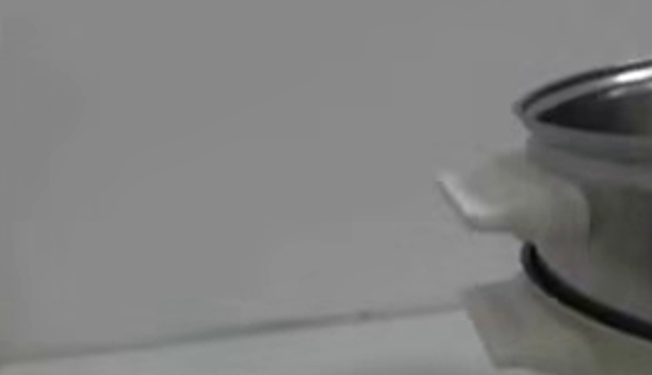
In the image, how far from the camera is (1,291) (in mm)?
719

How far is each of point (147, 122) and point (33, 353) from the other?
0.247 meters

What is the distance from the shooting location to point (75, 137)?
696mm

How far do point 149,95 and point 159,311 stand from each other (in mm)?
198

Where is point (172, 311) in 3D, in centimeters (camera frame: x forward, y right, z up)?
(73.6, -14.2, -11.4)

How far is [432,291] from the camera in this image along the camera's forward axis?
0.750 metres

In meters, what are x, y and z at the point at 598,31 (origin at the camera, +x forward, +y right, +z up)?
(0.711, 0.214, 0.125)

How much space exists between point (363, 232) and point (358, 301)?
0.064 meters

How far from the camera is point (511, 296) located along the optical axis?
0.395 meters

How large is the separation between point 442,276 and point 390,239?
0.057 meters

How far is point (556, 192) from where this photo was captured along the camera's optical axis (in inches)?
13.18

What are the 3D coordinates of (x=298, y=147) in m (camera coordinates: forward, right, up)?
(0.713, -0.026, 0.034)

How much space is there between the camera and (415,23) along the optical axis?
0.699 m

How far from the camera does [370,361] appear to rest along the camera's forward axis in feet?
2.176

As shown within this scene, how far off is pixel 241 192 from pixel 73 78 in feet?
0.584

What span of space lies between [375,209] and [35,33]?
332 millimetres

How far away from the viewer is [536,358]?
34.7 cm

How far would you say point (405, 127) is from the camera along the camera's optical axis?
716 mm
